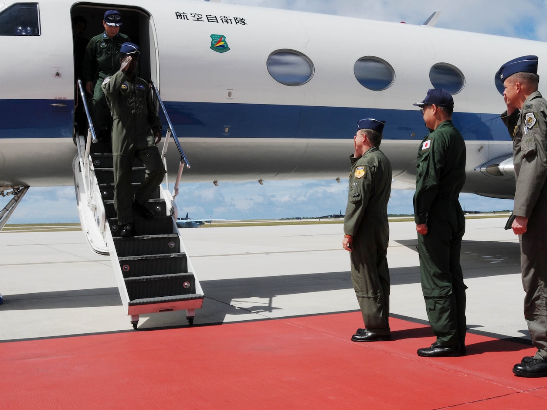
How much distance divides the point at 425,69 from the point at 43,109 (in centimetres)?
544

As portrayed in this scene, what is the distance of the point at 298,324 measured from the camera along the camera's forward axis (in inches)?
233

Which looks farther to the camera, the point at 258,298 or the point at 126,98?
the point at 258,298

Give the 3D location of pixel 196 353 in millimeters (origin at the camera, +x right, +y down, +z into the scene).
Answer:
(-584, 1141, 4879)

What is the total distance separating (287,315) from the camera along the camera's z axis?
6412 mm

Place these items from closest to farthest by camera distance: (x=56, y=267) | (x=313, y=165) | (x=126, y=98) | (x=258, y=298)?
(x=126, y=98), (x=258, y=298), (x=313, y=165), (x=56, y=267)

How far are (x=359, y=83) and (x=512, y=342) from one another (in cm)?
494

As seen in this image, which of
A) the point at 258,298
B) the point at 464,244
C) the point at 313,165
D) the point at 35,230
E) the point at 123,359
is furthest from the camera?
the point at 35,230

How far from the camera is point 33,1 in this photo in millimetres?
7538

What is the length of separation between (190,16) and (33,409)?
19.0 feet

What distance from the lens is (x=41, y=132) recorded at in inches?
292

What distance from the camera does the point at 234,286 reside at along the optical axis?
28.9 feet

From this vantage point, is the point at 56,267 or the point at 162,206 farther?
the point at 56,267

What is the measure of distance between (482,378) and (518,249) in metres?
10.6

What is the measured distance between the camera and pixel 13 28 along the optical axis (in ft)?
24.2

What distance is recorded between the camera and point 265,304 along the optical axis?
7.11 meters

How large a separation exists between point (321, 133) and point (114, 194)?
10.7ft

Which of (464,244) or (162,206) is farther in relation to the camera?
(464,244)

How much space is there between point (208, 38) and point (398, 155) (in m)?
3.41

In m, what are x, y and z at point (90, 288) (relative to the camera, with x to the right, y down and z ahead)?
(-2.61, 1.18, 9.12)

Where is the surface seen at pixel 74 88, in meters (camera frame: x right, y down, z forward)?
(-2.35, -1.38, 7.49)

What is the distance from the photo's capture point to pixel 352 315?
6321 mm

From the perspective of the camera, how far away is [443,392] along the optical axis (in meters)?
3.66
